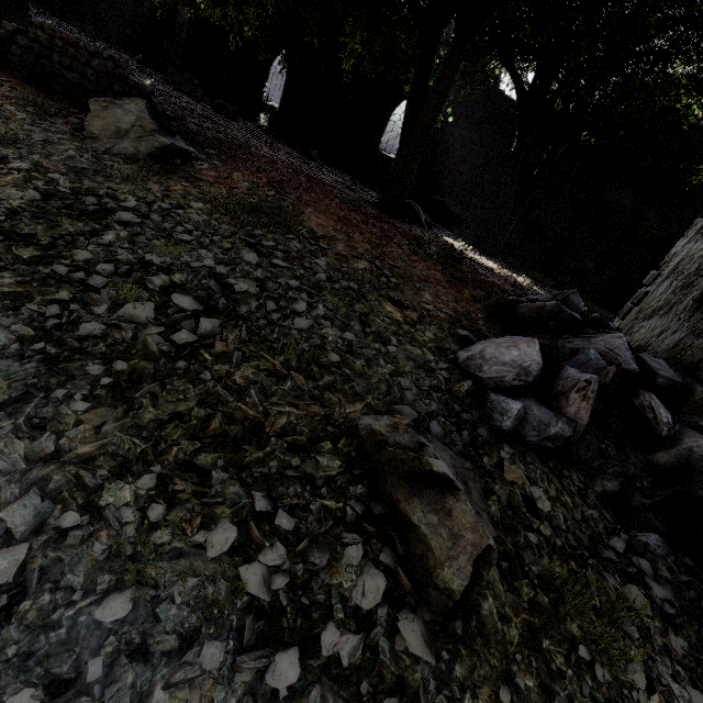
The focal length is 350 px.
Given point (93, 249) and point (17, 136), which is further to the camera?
point (17, 136)

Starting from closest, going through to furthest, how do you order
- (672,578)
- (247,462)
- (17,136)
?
(247,462) < (672,578) < (17,136)

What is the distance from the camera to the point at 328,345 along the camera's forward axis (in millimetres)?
3564

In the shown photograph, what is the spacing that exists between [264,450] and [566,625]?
2.32 m

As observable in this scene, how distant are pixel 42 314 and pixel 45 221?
1.45 m

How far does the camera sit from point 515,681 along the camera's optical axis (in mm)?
1979

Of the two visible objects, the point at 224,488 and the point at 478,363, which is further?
the point at 478,363

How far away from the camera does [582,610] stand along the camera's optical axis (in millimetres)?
2439

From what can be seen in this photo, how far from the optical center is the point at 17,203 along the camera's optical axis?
3506 mm

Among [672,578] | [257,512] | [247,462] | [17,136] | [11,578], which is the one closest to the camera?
[11,578]

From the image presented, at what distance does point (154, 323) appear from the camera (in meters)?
2.96

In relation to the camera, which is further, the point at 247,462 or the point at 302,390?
the point at 302,390

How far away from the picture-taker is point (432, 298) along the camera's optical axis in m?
5.14

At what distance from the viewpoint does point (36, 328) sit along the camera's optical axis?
2549 millimetres

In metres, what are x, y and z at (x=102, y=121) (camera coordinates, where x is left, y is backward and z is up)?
(3.62, -5.11, 3.35)

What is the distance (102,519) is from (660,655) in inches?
144

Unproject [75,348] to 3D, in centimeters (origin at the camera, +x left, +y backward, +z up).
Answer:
(200, -254, 2)

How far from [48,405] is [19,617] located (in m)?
1.15

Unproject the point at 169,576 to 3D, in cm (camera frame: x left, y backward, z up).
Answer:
(92, -178, -114)

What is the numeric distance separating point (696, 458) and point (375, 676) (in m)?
3.69

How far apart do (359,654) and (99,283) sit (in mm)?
3316

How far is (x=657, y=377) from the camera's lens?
4113 millimetres

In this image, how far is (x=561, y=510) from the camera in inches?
120
